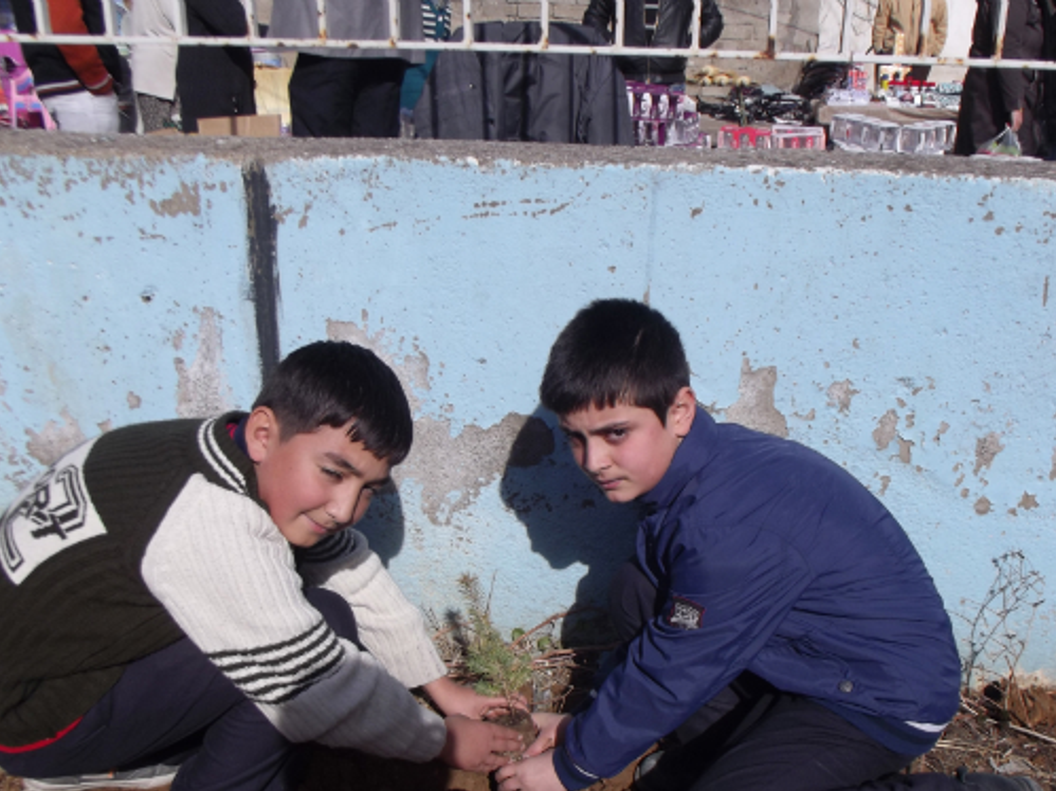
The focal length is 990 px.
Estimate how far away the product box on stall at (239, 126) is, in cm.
355.2
